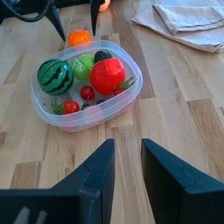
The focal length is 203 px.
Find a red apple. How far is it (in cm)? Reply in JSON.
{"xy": [107, 75], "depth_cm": 30.0}
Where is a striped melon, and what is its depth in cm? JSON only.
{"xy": [55, 76], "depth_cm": 30.4}
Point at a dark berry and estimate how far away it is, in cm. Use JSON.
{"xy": [103, 56], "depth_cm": 33.0}
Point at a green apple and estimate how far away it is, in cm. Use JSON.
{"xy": [84, 63], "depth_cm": 33.1}
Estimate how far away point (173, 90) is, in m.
0.332
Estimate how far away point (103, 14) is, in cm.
56.3
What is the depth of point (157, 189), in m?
0.079
